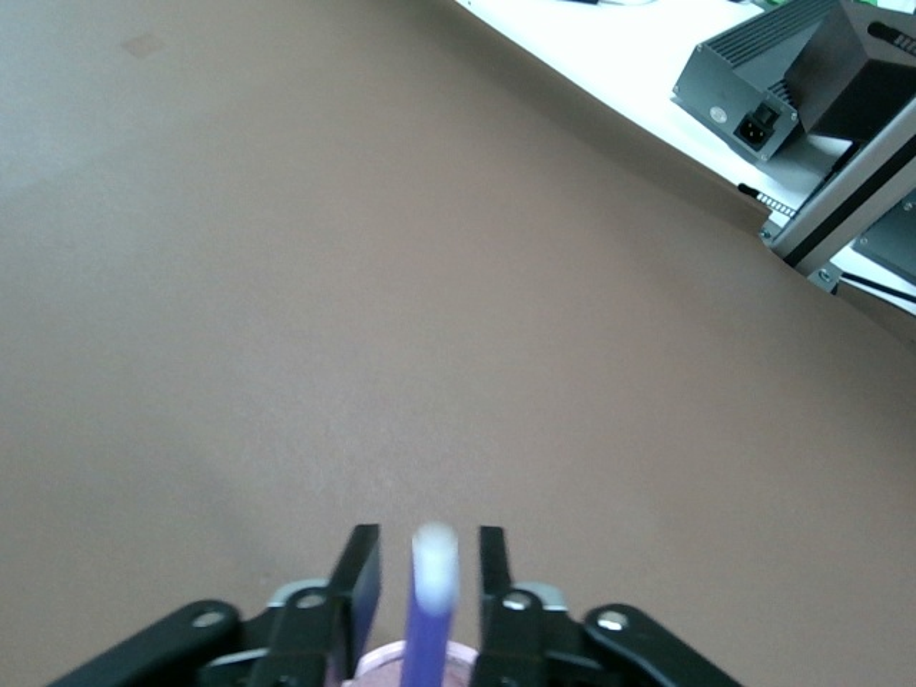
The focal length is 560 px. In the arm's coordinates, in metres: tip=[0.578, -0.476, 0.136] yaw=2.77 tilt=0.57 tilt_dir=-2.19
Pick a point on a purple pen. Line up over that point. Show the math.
Purple pen: pixel (427, 623)
Where the gripper would land: (427, 559)
Error right in the picture ≈ -0.002 m
Error up in the picture ≈ -0.018 m
Picture right, in the arm's axes = (cos(yaw), sin(yaw)) = (cos(2.77), sin(2.77)) = (-0.932, 0.363)
Picture up, in the arm's axes = (-sin(yaw), cos(yaw)) = (-0.363, -0.932)
Move = error right × picture right + error up × picture up = -0.002 × (-0.932, 0.363) + (-0.018) × (-0.363, -0.932) = (0.008, 0.016) m
Target = tip + move = (0.578, -0.476) + (0.008, 0.016) = (0.586, -0.460) m
Length of the move = √(0.008² + 0.016²) = 0.018 m
Lined up before moving (within 0.02 m)? 0.018 < 0.02, so yes
